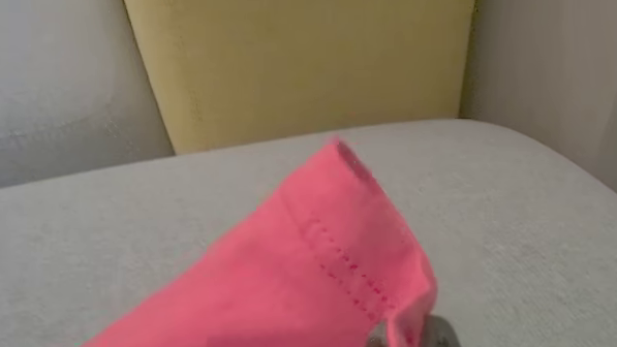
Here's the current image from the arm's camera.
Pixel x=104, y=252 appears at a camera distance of 28.5 centimeters.
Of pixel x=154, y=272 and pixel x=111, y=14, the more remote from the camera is pixel x=111, y=14.
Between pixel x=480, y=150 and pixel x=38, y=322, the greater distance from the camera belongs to pixel x=480, y=150.
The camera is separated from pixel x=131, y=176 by 36.4 centimeters.
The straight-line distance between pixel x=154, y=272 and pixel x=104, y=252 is 3.4 centimeters.
